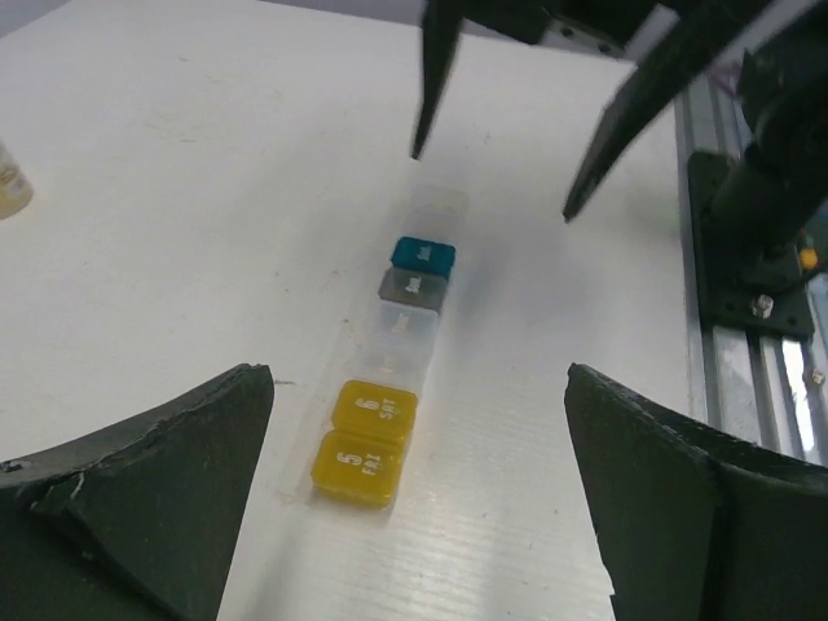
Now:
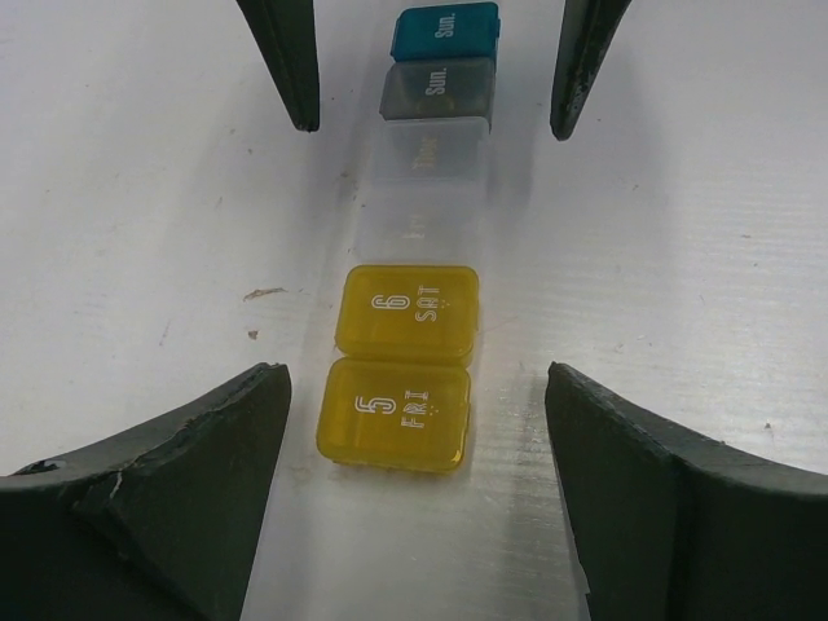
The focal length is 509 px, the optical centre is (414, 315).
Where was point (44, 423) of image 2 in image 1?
hidden
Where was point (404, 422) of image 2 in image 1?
[363, 470]
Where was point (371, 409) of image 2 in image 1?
[346, 460]
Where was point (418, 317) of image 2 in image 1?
[381, 415]
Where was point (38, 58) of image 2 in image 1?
[143, 187]
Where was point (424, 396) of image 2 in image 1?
[377, 458]
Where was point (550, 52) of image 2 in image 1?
[481, 278]
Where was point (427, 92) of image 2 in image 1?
[407, 289]
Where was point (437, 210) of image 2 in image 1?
[401, 358]
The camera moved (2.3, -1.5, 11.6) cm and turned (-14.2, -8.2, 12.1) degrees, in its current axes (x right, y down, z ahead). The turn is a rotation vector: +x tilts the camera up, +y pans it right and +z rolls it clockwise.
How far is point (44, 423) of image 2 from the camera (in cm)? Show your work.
Match in image 1: hidden, so can't triangulate
Estimated depth ≈ 18.4 cm
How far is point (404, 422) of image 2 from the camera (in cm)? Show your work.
Match in image 1: (363, 470)
Lens distortion: small
Corrected for the turn = (363, 470) rotated by (14.2, 8.2, -12.1) degrees = (456, 339)
Disparity in y = 339 − 422 = -83 px
Pixels from centre = 339 − 315 = 24 px
Depth = (focal length × move down − pixels from centre × move ahead) / disparity = (509 × (-1.5) − 24 × 11.6) / (-83) = (-763.5 − 278.4) / (-83) = -1041.9 / (-83) = 12.6 cm
